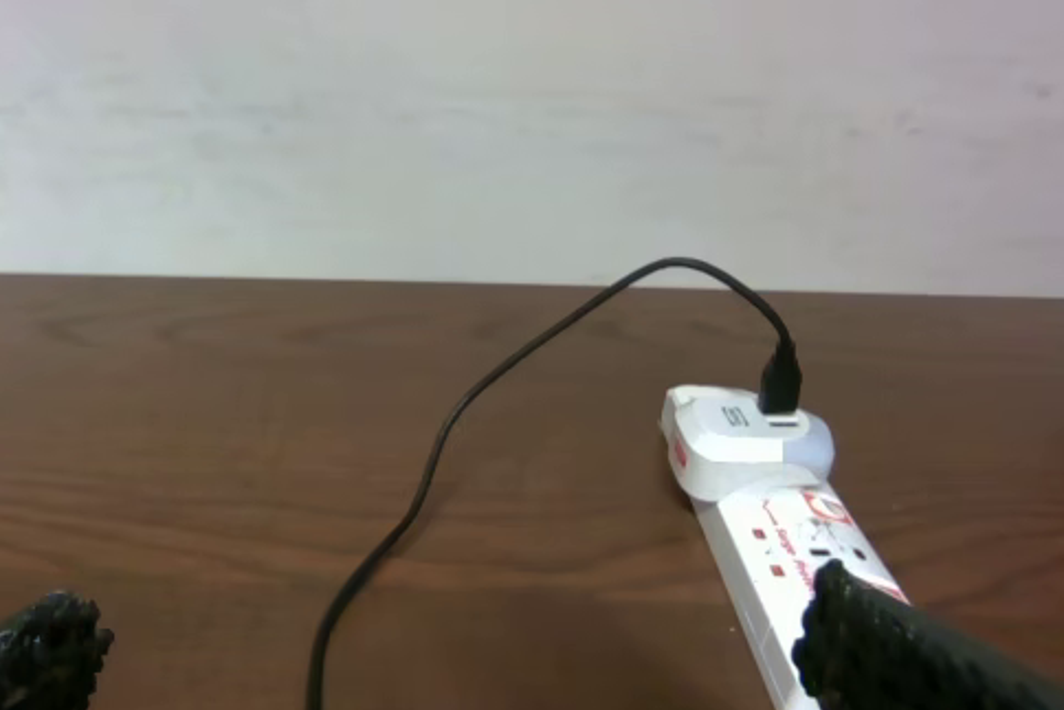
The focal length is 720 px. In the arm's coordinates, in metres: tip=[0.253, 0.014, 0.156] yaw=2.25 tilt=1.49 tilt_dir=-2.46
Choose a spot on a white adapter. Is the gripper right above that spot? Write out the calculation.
White adapter: pixel (750, 458)
Going straight down, the gripper lands: below the image
Gap right in the image: about 0.144 m
Gap up in the image: about 0.204 m
Image right, in the arm's axes = (cos(yaw), sin(yaw)) = (cos(2.25), sin(2.25)) = (-0.628, 0.778)
Image up, in the arm's axes = (-sin(yaw), cos(yaw)) = (-0.778, -0.628)
Move = gap right * image right + gap up * image up = 0.144 * (-0.628, 0.778) + 0.204 * (-0.778, -0.628) = (-0.249, -0.016) m
New position = tip + move = (0.253, 0.014) + (-0.249, -0.016) = (0.004, -0.002) m
Distance to move = sqrt((-0.249)^2 + (-0.016)^2) = 0.250 m
Lined up (within 0.02 m)? 0.250 >= 0.02, so no
